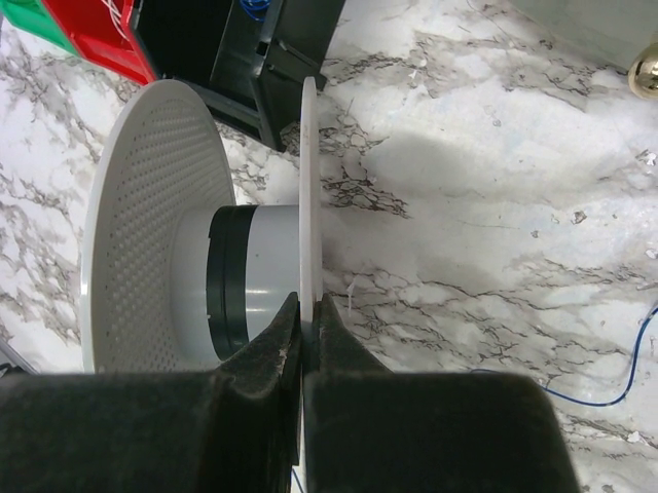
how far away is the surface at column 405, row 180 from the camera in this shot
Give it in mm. 281 millimeters
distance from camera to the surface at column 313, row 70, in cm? 27.7 centimeters
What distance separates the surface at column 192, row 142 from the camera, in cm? 18.0 centimeters
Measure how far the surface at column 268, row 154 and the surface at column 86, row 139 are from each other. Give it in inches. 9.4 inches
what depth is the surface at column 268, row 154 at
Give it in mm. 329 millimeters
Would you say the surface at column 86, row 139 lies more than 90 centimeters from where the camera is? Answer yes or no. no
